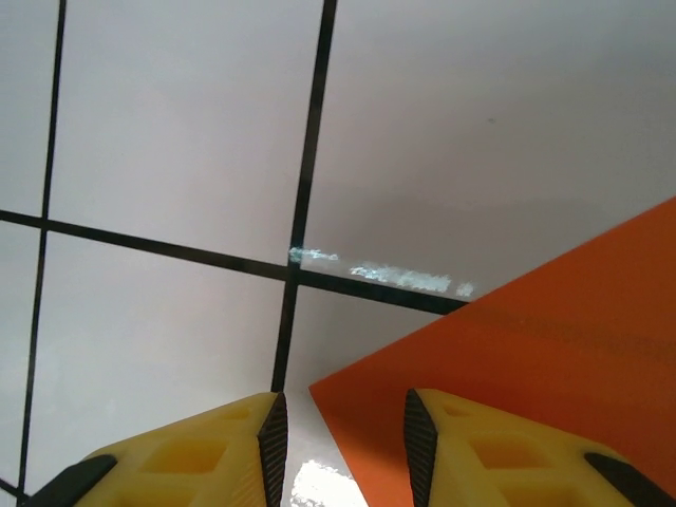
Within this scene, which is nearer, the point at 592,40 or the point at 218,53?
the point at 592,40

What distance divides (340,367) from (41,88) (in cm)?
14.0

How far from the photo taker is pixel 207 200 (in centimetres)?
11.6

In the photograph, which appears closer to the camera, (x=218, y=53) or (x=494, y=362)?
(x=494, y=362)

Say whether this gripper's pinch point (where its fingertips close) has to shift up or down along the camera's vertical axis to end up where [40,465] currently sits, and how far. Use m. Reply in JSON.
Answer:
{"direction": "down", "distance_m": 0.039}

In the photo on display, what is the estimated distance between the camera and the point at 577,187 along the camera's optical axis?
81mm

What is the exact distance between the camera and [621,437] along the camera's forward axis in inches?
3.11

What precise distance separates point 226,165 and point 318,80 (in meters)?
0.033

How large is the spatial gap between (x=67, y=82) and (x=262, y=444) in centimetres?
13.6

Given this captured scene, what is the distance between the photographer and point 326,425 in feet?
0.339

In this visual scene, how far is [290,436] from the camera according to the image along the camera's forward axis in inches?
4.22

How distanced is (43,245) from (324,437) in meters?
0.118

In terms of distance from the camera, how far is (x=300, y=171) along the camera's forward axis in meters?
0.105

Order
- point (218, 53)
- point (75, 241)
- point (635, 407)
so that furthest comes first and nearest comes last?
point (75, 241) > point (218, 53) > point (635, 407)

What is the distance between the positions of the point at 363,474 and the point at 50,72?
16.1 cm

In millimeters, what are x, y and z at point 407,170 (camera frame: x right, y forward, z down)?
(16, 94, -20)

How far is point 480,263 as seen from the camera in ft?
0.290

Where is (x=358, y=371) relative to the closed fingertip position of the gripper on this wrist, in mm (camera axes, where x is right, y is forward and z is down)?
(3, 7, -7)

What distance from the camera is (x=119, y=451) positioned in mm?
65

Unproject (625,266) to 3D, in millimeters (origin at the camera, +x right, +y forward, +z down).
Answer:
(55, 78, 2)

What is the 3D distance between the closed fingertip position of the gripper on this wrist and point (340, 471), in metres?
0.020

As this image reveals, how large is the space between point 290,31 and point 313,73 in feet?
0.043

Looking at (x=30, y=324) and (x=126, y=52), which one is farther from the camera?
(x=30, y=324)

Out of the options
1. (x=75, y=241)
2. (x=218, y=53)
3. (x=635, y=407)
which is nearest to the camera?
(x=635, y=407)

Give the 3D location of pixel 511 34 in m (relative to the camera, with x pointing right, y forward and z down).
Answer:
(0.036, 0.085, -0.046)

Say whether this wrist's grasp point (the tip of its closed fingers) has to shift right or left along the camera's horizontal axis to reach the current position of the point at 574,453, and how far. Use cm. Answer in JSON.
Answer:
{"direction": "right", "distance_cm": 3.3}

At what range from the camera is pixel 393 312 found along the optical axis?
3.78 inches
